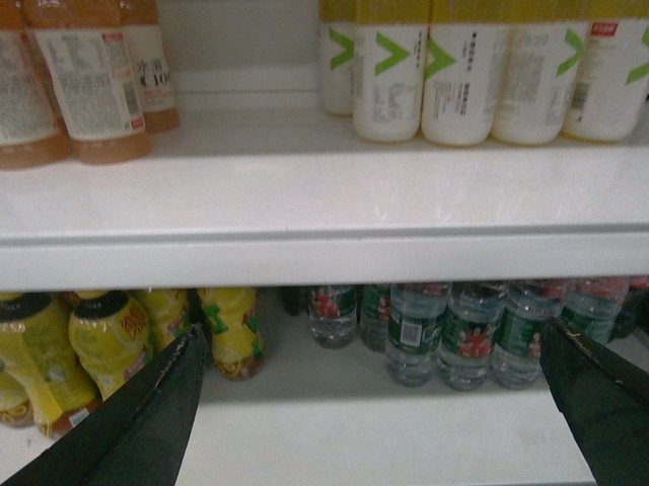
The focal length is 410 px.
<question>What's the distance to the surface at column 364, row 360 from the camera position?</question>
<answer>0.556 metres.</answer>
<question>Do you think the surface at column 289, row 269 or the surface at column 619, row 361 is closer to the camera?</question>
<answer>The surface at column 619, row 361.</answer>
<question>Please tell me the depth of the surface at column 223, row 106 as seen from the camera.</question>
<answer>0.529 metres.</answer>
<question>Find the depth of the surface at column 425, row 131.</question>
<answer>0.388 metres.</answer>
